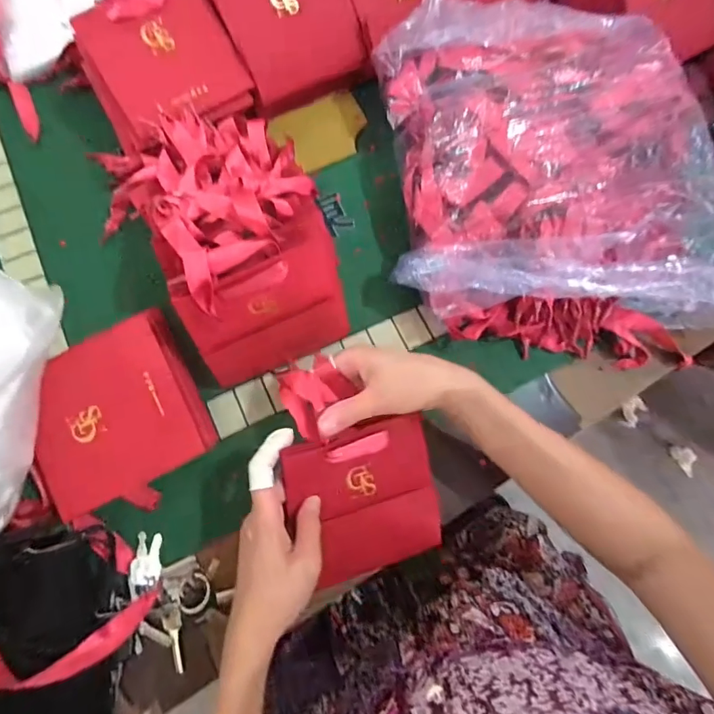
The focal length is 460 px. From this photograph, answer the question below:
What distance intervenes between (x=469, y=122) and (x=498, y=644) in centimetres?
43.4

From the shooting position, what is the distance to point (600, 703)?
30.7 cm

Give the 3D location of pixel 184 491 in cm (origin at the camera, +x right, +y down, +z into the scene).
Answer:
(-17.1, 12.7, 45.1)

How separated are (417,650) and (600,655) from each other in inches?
5.12

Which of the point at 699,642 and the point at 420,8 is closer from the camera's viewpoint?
the point at 699,642

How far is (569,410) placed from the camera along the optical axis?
511 mm

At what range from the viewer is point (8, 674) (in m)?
0.38

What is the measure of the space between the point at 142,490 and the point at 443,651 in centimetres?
28.9

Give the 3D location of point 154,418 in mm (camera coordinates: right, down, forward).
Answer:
(-189, 53, 416)

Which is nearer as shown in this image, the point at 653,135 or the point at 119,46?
the point at 119,46

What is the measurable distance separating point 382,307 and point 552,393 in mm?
199

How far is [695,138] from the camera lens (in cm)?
49.5

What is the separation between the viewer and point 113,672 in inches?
16.61

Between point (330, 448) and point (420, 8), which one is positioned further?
point (420, 8)

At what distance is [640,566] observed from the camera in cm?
38.9

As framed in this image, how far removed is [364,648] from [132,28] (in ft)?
2.16

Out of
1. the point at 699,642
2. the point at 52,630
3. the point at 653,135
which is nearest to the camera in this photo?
the point at 699,642

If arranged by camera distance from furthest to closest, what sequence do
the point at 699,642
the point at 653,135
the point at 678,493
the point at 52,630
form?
the point at 678,493 > the point at 653,135 > the point at 52,630 > the point at 699,642

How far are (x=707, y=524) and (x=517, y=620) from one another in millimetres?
838

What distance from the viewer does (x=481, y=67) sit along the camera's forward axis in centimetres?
45.2

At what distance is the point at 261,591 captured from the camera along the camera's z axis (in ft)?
1.18

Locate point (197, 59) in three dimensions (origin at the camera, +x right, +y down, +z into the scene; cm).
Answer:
(-17.5, -32.5, 44.7)

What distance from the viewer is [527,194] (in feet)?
1.40
